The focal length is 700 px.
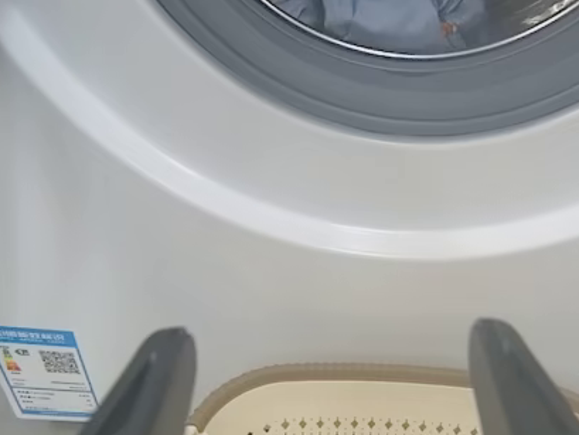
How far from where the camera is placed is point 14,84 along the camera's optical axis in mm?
351

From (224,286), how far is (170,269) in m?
0.034

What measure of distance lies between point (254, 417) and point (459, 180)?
0.201 metres

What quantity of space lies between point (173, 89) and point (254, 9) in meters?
0.063

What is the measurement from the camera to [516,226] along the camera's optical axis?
0.396 meters

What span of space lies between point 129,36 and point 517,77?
0.196 metres

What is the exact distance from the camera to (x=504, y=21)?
418 millimetres

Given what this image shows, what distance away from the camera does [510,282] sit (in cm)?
40.9

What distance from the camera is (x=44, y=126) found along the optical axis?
14.44 inches

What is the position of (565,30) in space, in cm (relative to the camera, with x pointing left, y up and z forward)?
(-14.8, 10.0, 35.9)

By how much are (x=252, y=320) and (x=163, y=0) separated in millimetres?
209

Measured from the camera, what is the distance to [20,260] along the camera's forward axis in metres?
0.434

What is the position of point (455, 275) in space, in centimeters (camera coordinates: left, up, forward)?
(-10.0, -3.6, 41.0)

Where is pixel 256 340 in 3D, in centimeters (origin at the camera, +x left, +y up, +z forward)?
(2.1, -8.3, 46.3)

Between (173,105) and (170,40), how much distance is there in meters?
0.037

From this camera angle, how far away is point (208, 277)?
1.402ft

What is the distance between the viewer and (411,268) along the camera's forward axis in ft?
1.341

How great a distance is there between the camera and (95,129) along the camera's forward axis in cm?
36.8
